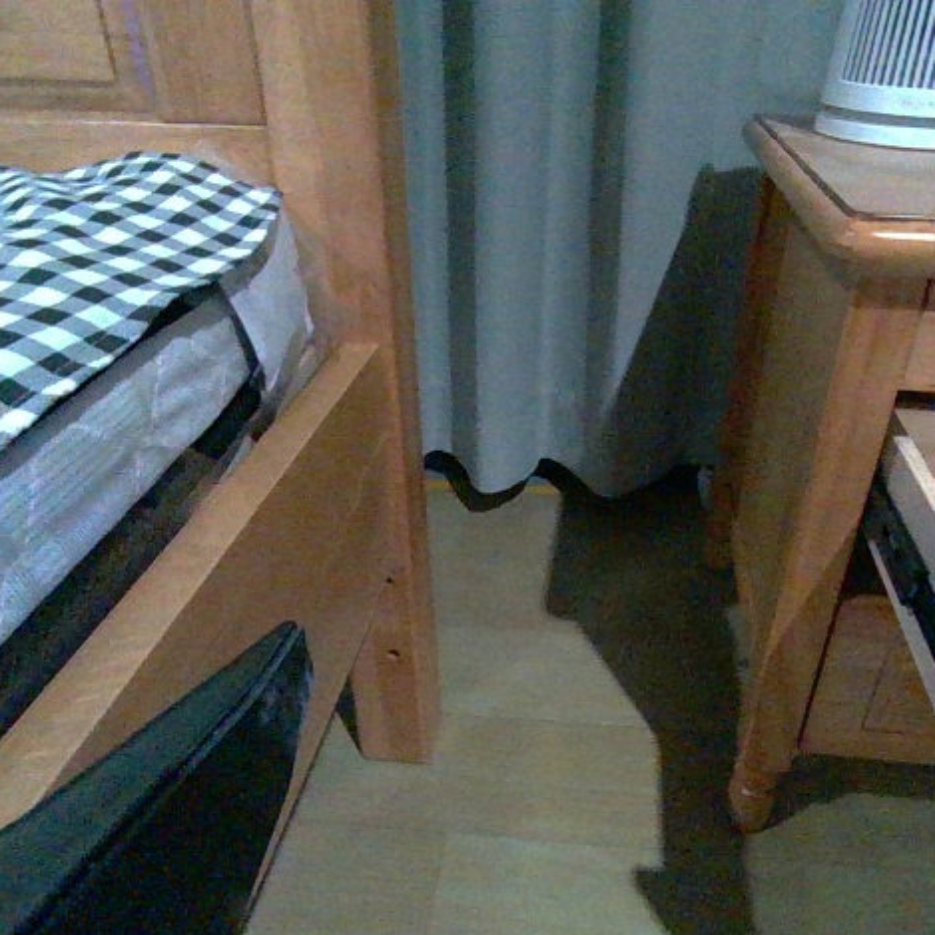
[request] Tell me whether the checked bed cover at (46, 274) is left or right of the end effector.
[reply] Left.
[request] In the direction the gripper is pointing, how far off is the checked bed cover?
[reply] 22.2 cm.
